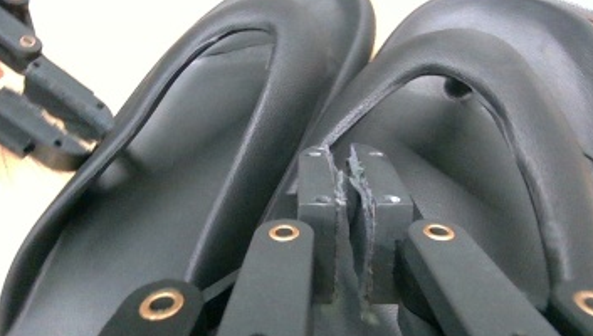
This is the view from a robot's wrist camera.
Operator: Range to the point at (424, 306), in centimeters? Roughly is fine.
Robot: Approximately 6cm.
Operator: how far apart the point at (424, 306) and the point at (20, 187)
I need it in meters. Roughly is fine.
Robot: Looks like 0.24m.
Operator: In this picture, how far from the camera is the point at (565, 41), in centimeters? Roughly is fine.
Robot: The camera is 16cm from the point at (565, 41).
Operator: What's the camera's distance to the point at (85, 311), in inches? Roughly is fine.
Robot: The camera is 6in from the point at (85, 311).
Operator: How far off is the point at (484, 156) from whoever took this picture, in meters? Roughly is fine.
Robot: The point at (484, 156) sits about 0.14m away.
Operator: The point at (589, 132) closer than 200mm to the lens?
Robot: yes
